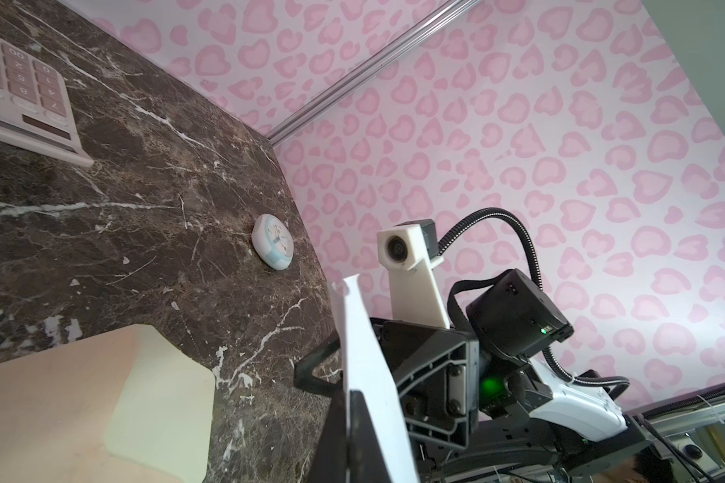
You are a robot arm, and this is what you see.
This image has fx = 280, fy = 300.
(1) Looking at the gripper, is the peach envelope near (45, 407) off to its left or its right?
Solution: left
(2) How far do you have to raise or lower the gripper, in its own frame, to point straight at the sheet near (366, 365)?
Solution: 0.3 centimeters up
(3) Does the robot need to move its hand up or down, as its camera sees things, to point at the peach envelope near (45, 407)?
Solution: down
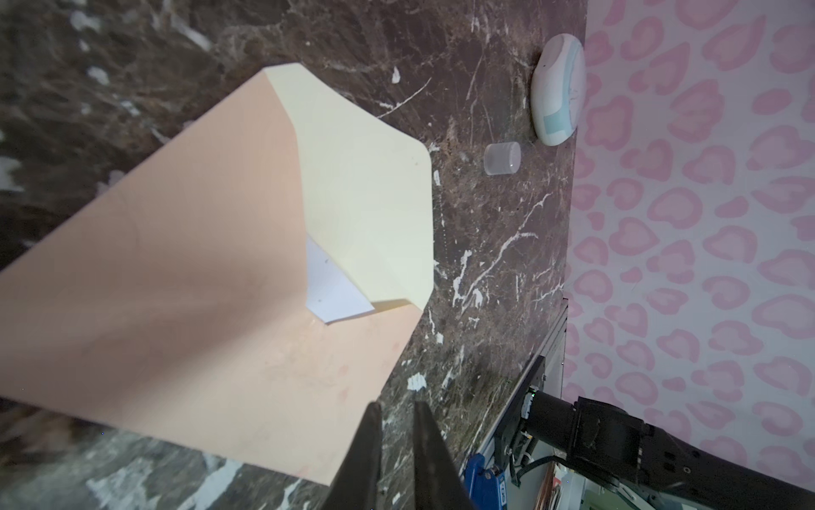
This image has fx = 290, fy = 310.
(4) Looking at the gripper, is the letter off to its left or its right?
Solution: left
(5) How far do you have to raise or lower the gripper, in its own frame, to point straight at the letter?
Solution: 0.7 centimeters up
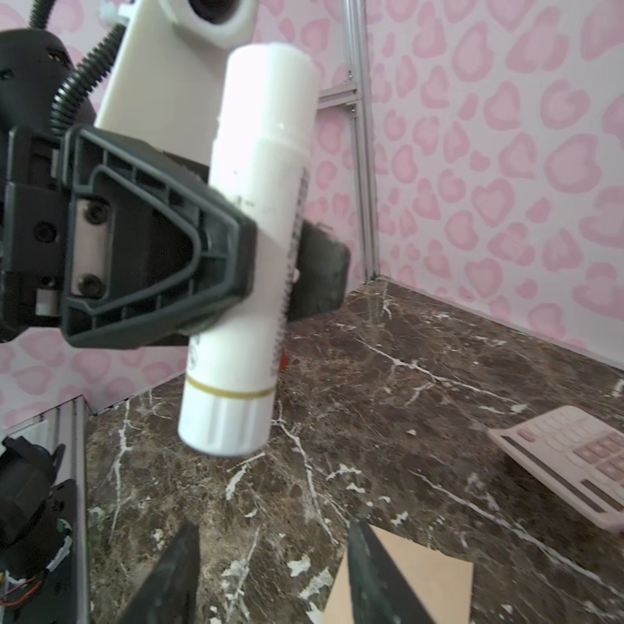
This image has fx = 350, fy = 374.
(6) How far do you have to raise or lower the gripper, in its own frame, to point straight at the white glue stick near (261, 135)?
Solution: 8.5 centimeters up
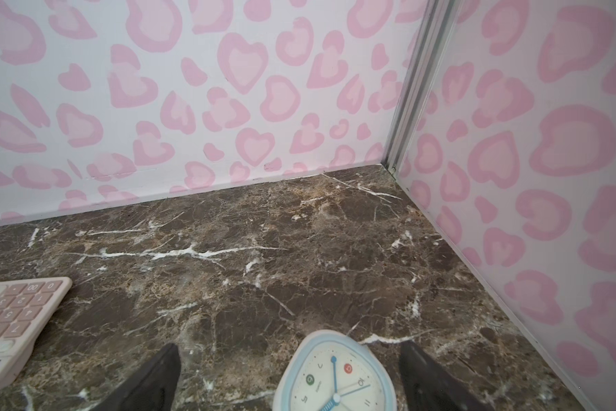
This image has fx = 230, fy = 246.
(7) How far do you have to raise or lower the gripper, in its own frame, to point straight at the pale blue clock near (336, 373)?
Solution: 13.2 centimeters down
